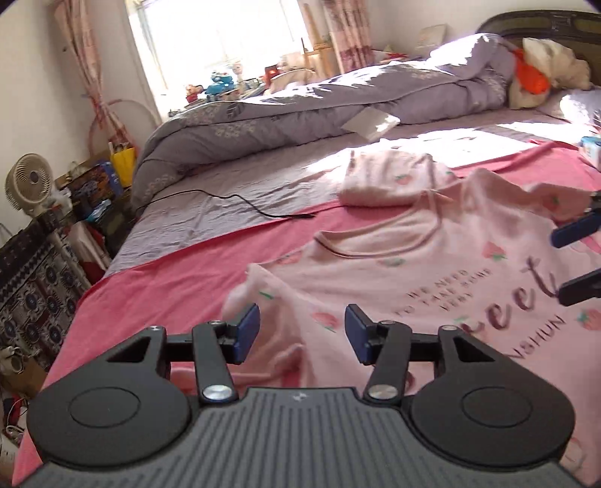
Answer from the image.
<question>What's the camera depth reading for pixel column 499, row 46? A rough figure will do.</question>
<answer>around 78 cm</answer>
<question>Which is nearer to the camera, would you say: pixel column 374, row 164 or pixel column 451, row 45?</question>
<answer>pixel column 374, row 164</answer>
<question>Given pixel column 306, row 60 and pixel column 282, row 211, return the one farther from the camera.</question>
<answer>pixel column 306, row 60</answer>
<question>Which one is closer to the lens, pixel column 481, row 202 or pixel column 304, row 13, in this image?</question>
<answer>pixel column 481, row 202</answer>
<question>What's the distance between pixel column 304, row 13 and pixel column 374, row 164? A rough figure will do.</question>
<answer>around 231 cm</answer>
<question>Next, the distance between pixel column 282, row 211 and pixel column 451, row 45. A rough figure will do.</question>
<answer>around 127 cm</answer>
